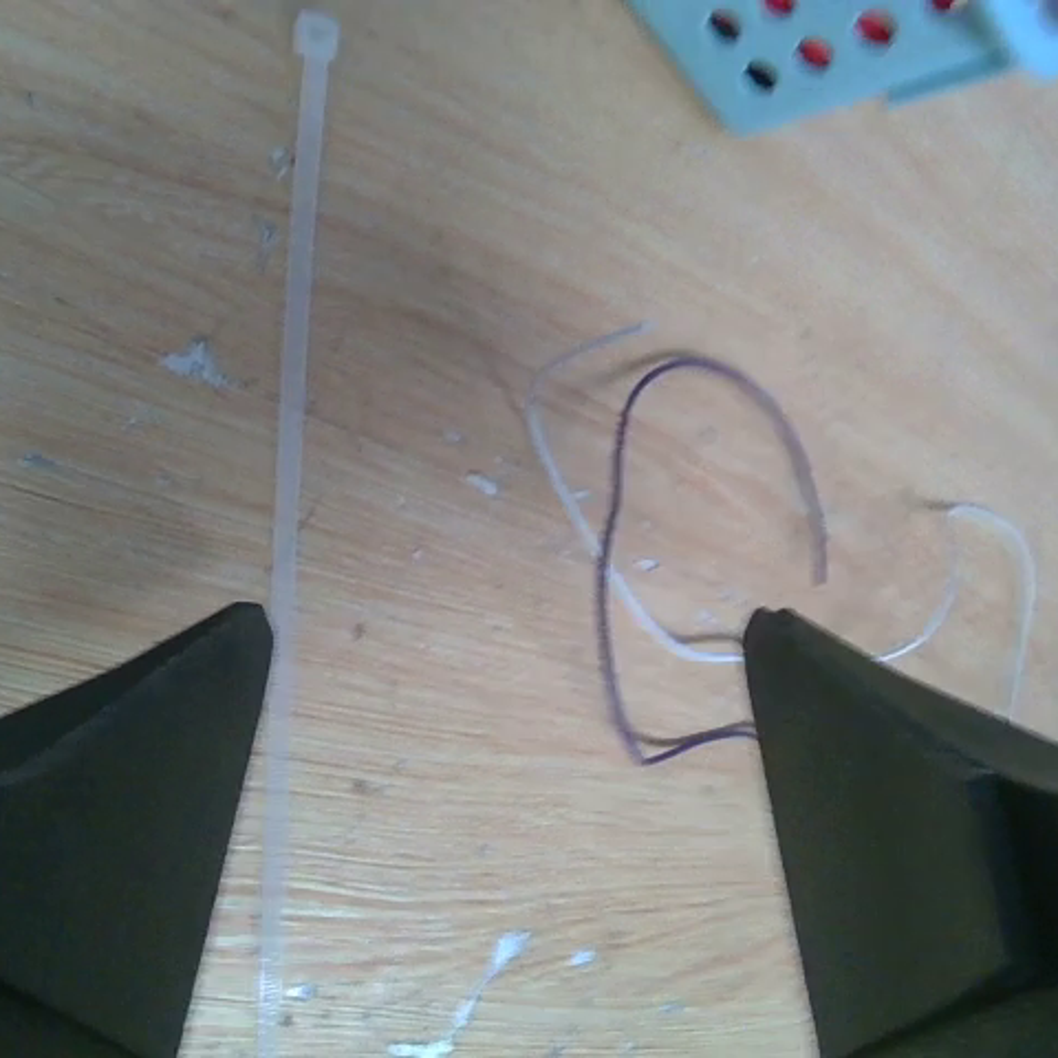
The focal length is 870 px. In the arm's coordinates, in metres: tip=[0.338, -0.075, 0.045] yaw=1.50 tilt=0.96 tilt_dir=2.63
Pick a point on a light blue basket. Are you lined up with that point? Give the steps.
Light blue basket: pixel (772, 65)
Where the gripper would land, going straight down: (373, 608)
Error right in the image ≈ 0.084 m
Error up in the image ≈ 0.122 m
Image right, in the arm's axes = (cos(yaw), sin(yaw)) = (cos(1.50), sin(1.50)) = (0.071, 0.997)
Image up, in the arm's axes = (-sin(yaw), cos(yaw)) = (-0.997, 0.071)
Move = error right * image right + error up * image up = 0.084 * (0.071, 0.997) + 0.122 * (-0.997, 0.071) = (-0.116, 0.092) m
Goal = tip + move = (0.338, -0.075) + (-0.116, 0.092) = (0.222, 0.017) m
Length of the move = sqrt((-0.116)^2 + 0.092^2) = 0.148 m
Lined up (within 0.02 m)? 0.148 >= 0.02, so no
